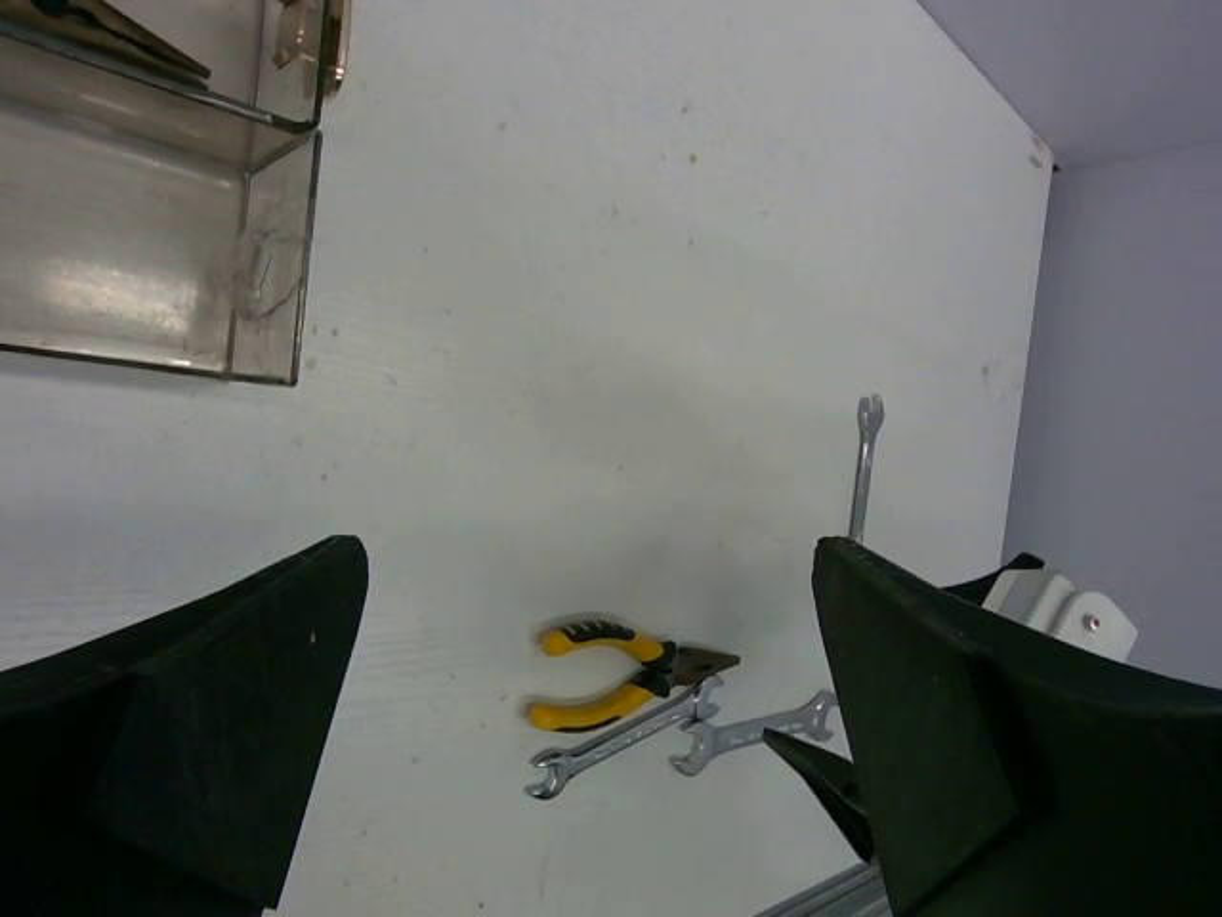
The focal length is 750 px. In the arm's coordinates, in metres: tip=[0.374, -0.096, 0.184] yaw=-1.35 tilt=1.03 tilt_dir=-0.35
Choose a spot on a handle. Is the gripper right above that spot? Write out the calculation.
Handle: at (558, 717)
Where the gripper would land: (273, 483)
Gap right in the image ≈ 0.133 m
Gap up in the image ≈ -0.130 m
Image right, in the arm's axes = (cos(yaw), sin(yaw)) = (cos(-1.35), sin(-1.35)) = (0.219, -0.976)
Image up, in the arm's axes = (-sin(yaw), cos(yaw)) = (0.976, 0.219)
Move = gap right × image right + gap up × image up = 0.133 × (0.219, -0.976) + (-0.130) × (0.976, 0.219) = (-0.098, -0.158) m
Target = tip + move = (0.374, -0.096) + (-0.098, -0.158) = (0.276, -0.254) m
Distance to move = √((-0.098)² + (-0.158)²) = 0.186 m
Lined up (within 0.02 m)? 0.186 ≥ 0.02, so no
